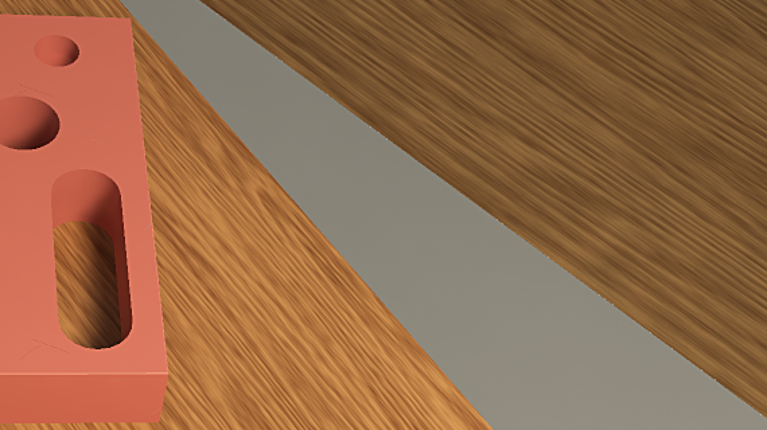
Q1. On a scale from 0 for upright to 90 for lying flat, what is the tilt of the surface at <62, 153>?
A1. 90°.

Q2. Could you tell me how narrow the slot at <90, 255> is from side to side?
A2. 3 cm.

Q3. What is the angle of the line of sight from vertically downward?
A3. 44°.

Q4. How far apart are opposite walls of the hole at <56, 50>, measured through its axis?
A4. 2 cm.

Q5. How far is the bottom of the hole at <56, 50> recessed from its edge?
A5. 1 cm.

